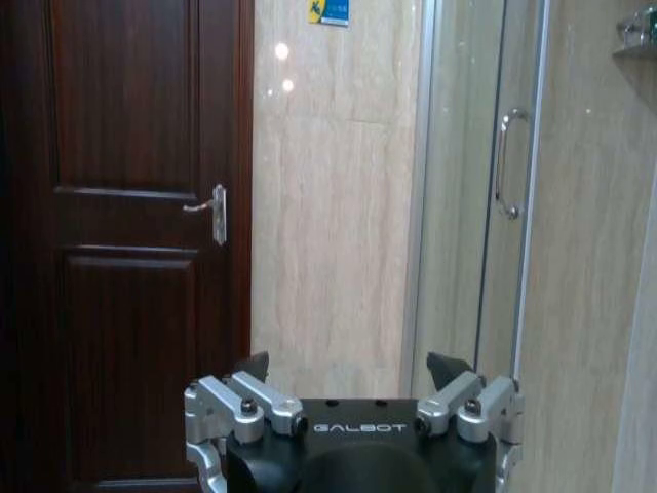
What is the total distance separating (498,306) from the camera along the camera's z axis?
2.251 ft

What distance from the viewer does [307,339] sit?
1079mm

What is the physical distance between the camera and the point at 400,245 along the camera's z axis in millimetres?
1091

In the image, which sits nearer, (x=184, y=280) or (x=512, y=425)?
(x=512, y=425)

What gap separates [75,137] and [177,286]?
461mm

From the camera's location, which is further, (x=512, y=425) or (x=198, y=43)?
(x=198, y=43)

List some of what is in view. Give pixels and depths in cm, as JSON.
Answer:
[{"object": "door handle", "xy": [219, 213], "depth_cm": 109.7}]

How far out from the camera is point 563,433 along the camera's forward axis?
1205 millimetres

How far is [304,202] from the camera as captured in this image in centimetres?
104.2

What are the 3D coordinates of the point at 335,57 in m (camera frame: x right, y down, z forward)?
(0.003, -0.435, 1.016)

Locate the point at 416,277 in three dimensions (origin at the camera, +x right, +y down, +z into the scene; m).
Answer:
(0.263, 0.073, 1.070)

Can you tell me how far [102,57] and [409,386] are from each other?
124.5 centimetres

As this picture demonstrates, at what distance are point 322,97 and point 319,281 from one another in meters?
0.431

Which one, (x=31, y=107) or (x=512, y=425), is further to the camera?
(x=31, y=107)

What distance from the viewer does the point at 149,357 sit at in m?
1.127

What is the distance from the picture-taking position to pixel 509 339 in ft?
2.164

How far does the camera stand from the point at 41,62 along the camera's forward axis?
1.004m

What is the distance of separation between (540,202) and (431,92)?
18.63 inches
